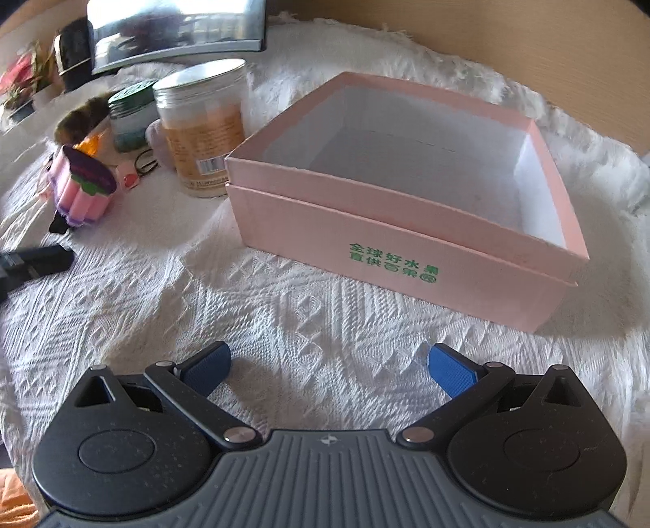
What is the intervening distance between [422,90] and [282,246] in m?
0.205

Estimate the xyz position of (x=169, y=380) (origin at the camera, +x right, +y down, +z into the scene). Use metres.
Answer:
(-0.047, 0.030, 0.076)

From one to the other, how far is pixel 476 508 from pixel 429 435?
0.022 meters

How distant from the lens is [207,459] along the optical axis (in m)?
0.047

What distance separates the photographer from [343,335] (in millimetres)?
170

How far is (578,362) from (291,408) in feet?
0.629

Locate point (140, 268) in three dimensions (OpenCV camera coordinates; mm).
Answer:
(-144, -7, 196)

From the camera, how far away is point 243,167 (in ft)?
0.513

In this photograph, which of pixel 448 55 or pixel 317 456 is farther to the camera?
pixel 448 55

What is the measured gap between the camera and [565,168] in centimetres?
26.0

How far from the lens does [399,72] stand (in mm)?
285

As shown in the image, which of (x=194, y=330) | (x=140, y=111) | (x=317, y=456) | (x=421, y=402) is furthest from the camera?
(x=140, y=111)

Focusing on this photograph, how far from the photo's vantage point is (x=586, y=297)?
18.5 centimetres

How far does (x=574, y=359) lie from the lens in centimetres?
15.3

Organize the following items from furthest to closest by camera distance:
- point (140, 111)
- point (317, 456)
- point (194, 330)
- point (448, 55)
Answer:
point (448, 55), point (140, 111), point (194, 330), point (317, 456)

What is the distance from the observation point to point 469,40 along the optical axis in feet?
0.843

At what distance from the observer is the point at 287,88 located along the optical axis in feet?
1.125

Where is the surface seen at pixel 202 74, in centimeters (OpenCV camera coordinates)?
(-10.0, -15.7, 18.1)

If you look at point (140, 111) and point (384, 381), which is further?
point (140, 111)

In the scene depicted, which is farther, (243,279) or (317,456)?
(243,279)

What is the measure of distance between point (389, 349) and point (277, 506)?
133 millimetres

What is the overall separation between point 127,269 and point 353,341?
0.177 m

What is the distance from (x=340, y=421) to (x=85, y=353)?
17.3 cm
